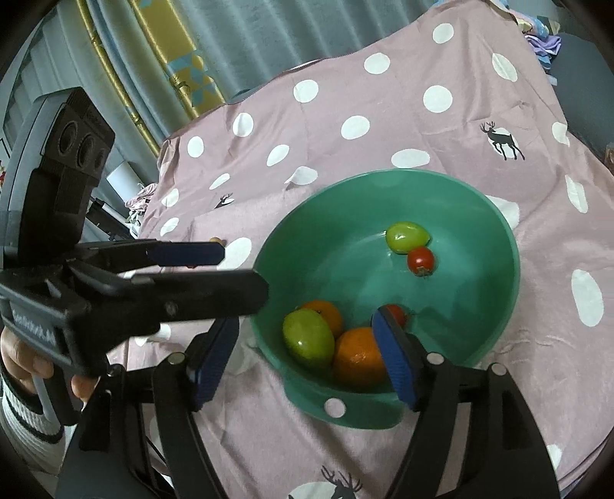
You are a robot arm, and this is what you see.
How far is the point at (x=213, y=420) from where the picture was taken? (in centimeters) 16.6 centimeters
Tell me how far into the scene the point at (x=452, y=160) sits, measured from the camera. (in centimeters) 31.0 centimeters
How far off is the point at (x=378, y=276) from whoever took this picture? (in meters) 0.231 meters
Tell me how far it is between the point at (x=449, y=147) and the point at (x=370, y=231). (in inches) 9.9 inches
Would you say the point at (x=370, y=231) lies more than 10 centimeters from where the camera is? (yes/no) yes
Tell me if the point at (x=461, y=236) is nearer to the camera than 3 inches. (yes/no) no
